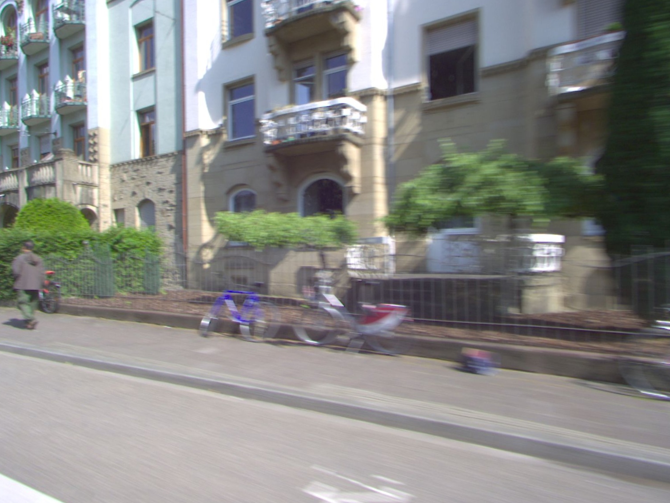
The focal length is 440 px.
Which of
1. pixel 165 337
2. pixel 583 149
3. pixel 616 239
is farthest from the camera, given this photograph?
pixel 583 149

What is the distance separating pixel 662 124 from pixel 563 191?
1.31 m

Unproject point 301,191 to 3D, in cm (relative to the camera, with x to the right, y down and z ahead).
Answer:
(-108, -184, 1394)

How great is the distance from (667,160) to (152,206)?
17.1 metres

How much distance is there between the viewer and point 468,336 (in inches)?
246

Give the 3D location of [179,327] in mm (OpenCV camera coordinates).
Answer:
(-2974, 1401, 8165)

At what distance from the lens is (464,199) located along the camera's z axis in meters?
6.30

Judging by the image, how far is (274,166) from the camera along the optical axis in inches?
522

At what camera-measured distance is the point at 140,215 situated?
18.2 metres

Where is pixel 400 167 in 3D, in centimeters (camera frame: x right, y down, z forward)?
(182, -227, 1252)

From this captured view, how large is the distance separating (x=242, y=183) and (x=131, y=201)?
6.20 m

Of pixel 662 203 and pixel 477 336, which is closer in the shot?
pixel 662 203

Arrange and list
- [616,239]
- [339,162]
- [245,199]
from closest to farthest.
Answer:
[616,239]
[339,162]
[245,199]

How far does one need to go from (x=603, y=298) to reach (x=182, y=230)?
13760 millimetres

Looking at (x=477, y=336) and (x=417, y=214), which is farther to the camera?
(x=417, y=214)

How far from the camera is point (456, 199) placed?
20.9 feet

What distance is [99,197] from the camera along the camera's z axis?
1853 cm

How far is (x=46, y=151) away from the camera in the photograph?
2137 cm

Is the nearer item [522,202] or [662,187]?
[662,187]

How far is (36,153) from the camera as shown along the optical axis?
70.3 feet

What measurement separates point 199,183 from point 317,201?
15.5 feet

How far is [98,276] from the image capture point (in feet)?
38.5

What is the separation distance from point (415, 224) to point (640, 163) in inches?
111
